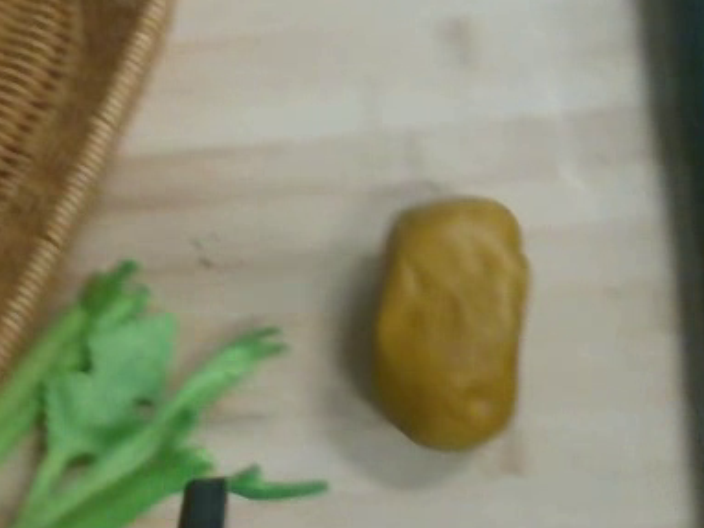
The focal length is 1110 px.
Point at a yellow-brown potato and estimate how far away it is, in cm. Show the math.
Pixel: (456, 267)
Edge pixels: (436, 447), (463, 200)
Apparent span = √((463 − 436)² + (447 − 200)²) = 248 px
Physical span ≈ 8.8 cm
Distance from the camera = focal length × physical span / apparent span = 1110 × 8.8 / 248 = 39.4 cm
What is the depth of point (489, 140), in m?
0.446
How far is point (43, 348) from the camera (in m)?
0.408
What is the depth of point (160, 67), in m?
0.452
